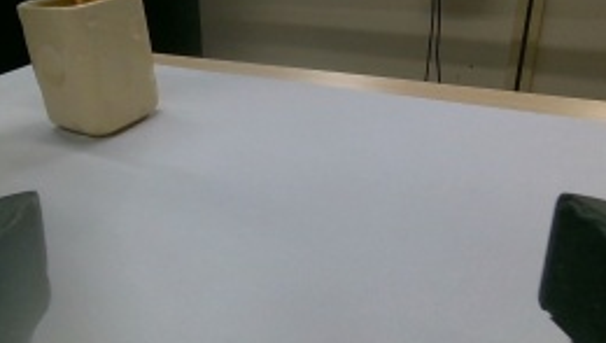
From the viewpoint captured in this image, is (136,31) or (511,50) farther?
(511,50)

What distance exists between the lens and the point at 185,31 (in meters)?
1.38

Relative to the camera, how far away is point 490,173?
1.093ft

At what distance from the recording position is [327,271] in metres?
0.25

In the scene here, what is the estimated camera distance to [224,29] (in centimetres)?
176.5

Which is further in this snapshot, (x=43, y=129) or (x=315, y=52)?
(x=315, y=52)

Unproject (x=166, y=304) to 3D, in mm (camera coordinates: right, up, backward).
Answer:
(-65, -63, -234)

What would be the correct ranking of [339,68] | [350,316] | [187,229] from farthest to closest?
[339,68] > [187,229] > [350,316]

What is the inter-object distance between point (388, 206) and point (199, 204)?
0.376 ft

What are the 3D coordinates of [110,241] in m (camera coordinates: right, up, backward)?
(-0.111, -0.040, -0.281)

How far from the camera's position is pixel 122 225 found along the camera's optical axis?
0.968 feet

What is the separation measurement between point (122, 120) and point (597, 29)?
4.348ft

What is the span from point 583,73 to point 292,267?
1402 mm

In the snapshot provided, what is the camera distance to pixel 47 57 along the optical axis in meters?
0.38

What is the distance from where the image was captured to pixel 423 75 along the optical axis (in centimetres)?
156.3

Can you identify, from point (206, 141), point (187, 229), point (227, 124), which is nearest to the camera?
point (187, 229)

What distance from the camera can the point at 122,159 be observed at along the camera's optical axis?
14.72 inches

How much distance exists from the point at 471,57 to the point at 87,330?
1443 millimetres

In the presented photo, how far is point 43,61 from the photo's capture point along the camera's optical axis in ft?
1.28

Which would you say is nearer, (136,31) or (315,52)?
(136,31)

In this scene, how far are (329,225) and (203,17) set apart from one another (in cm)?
163.6

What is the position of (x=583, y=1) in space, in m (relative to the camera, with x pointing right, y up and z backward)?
(0.690, 0.422, -1.335)

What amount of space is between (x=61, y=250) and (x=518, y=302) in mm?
234
